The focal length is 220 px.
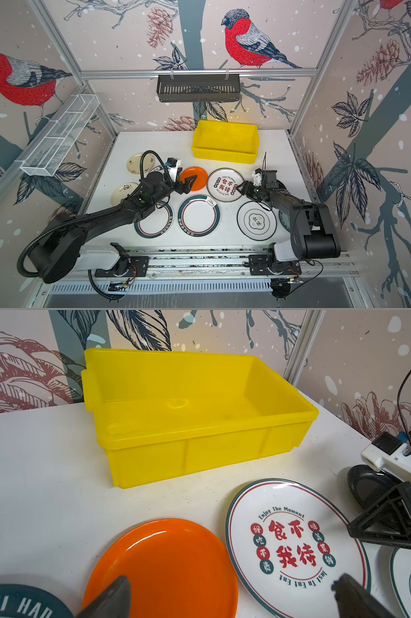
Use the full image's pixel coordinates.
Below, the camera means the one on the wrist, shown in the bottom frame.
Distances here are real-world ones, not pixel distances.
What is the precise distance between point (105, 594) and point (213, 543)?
8.17 inches

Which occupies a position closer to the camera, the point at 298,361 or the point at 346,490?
the point at 346,490

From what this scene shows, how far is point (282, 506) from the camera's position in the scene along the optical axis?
1.168ft

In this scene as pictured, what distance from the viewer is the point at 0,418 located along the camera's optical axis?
40.3 centimetres

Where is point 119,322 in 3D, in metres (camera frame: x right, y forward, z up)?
(-0.159, 0.436, 0.251)

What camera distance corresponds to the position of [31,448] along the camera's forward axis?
0.368 metres

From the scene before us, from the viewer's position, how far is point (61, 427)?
410 mm

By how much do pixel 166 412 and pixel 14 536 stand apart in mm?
296

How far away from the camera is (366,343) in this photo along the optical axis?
1.765 ft

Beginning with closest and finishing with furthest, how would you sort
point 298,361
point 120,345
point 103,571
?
1. point 103,571
2. point 120,345
3. point 298,361

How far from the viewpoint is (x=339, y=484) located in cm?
41.3

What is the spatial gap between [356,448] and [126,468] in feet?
1.681

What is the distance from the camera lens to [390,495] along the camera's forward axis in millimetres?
240

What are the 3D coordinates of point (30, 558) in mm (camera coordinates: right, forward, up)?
(-184, 264, -94)

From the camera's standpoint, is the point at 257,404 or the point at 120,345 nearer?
the point at 120,345

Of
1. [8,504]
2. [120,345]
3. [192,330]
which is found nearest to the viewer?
[8,504]

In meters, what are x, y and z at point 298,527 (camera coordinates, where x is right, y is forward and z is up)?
(0.145, 0.333, -0.092)

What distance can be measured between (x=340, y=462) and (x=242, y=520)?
0.287 metres

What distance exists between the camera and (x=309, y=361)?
0.699m

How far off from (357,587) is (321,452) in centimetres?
45.1

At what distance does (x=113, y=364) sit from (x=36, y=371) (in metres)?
0.126

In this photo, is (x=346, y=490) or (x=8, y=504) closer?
(x=8, y=504)

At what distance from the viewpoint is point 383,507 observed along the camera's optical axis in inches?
9.60
